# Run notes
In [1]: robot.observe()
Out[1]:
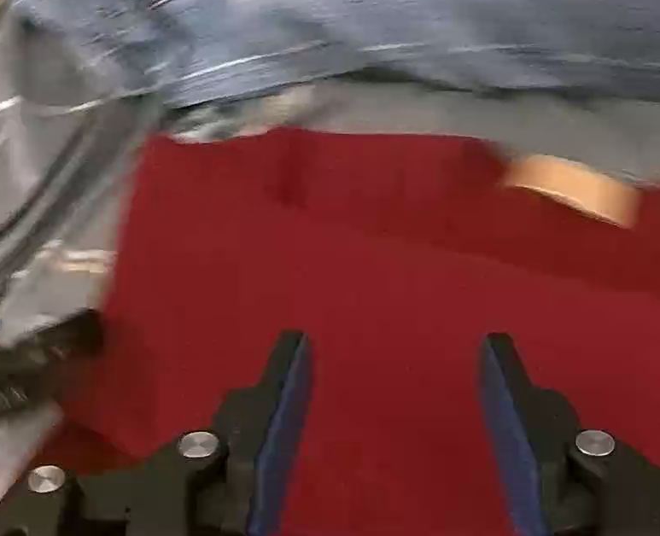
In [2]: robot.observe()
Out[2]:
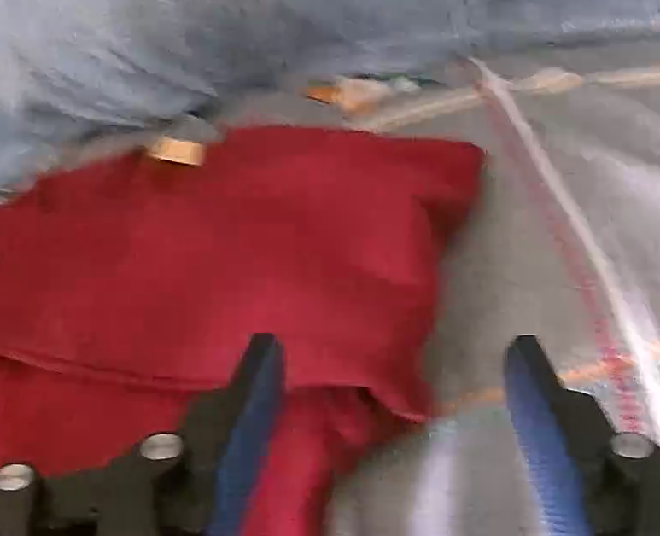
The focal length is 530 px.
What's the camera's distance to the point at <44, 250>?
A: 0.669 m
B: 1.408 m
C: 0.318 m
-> C
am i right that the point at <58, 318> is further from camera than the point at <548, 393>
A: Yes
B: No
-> A
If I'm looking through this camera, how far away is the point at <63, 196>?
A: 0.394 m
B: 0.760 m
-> A
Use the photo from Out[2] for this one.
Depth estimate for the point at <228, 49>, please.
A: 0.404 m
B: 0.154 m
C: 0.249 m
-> A
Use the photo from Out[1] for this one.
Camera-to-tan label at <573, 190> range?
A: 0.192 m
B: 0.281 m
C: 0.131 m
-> A
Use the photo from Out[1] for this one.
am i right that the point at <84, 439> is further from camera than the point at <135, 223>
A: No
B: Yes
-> A
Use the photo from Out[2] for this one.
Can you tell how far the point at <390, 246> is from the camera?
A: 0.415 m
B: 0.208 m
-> B
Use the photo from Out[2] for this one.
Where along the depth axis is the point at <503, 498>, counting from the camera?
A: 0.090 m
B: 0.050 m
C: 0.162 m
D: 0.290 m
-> C
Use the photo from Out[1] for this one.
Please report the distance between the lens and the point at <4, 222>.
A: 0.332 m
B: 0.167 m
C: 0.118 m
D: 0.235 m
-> A
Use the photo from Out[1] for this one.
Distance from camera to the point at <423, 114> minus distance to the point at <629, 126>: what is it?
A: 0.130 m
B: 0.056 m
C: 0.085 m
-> B
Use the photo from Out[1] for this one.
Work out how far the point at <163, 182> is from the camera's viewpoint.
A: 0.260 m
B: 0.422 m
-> A
